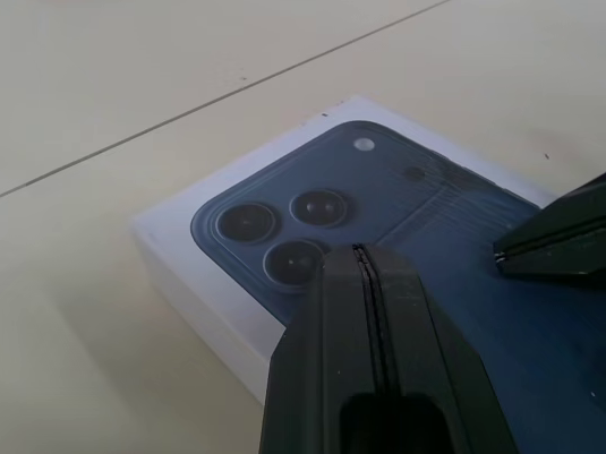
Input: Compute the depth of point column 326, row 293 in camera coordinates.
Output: 7.1 cm
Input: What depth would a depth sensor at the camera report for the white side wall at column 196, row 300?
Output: 11.5 cm
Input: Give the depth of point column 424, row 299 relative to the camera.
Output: 7.2 cm
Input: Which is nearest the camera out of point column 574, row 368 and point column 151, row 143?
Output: Point column 574, row 368
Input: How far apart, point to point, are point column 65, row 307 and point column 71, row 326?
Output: 0.9 cm
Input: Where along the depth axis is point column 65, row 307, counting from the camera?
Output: 15.3 cm
